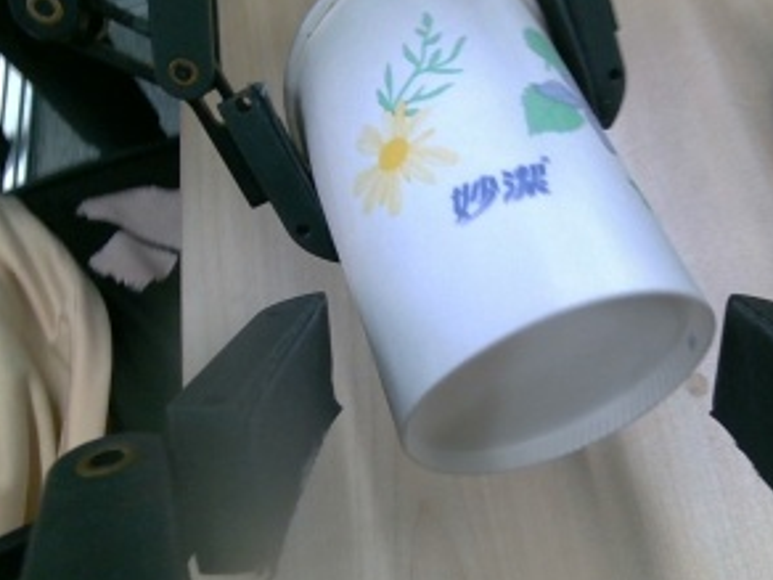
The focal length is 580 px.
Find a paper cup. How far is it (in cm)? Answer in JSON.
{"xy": [538, 319], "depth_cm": 7.3}
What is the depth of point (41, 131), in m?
1.11
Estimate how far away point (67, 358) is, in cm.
25.9
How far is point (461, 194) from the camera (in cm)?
8.3
